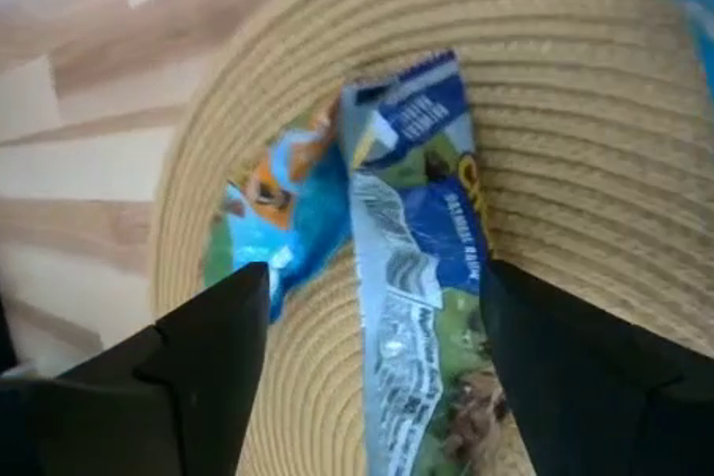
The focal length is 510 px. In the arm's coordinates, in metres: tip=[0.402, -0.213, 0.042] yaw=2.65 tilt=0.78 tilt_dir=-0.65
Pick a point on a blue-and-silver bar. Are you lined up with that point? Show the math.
Blue-and-silver bar: pixel (410, 208)
Spot straight below the gripper: (436, 260)
Offset right in the picture ≈ -0.007 m
Offset up in the picture ≈ 0.012 m
Picture right, in the arm's axes = (cos(yaw), sin(yaw)) = (cos(2.65), sin(2.65)) = (-0.882, 0.472)
Picture up, in the arm's axes = (-sin(yaw), cos(yaw)) = (-0.472, -0.882)
Move = offset right × picture right + offset up × picture up = -0.007 × (-0.882, 0.472) + 0.012 × (-0.472, -0.882) = (0.001, -0.014) m
New position = tip + move = (0.402, -0.213) + (0.001, -0.014) = (0.403, -0.227) m
Length of the move = √(0.001² + (-0.014)²) = 0.014 m
Lined up (within 0.02 m)? 0.014 < 0.02, so yes
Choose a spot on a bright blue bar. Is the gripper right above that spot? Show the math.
Bright blue bar: pixel (282, 216)
Spot straight below the gripper: (436, 260)
Offset right in the picture ≈ -0.050 m
Offset up in the picture ≈ 0.003 m
Picture right, in the arm's axes = (cos(yaw), sin(yaw)) = (cos(2.65), sin(2.65)) = (-0.882, 0.472)
Picture up, in the arm's axes = (-sin(yaw), cos(yaw)) = (-0.472, -0.882)
Move = offset right × picture right + offset up × picture up = -0.050 × (-0.882, 0.472) + 0.003 × (-0.472, -0.882) = (0.043, -0.026) m
New position = tip + move = (0.402, -0.213) + (0.043, -0.026) = (0.445, -0.239) m
Length of the move = √(0.043² + (-0.026)²) = 0.050 m
Lined up (within 0.02 m)? 0.050 ≥ 0.02, so no
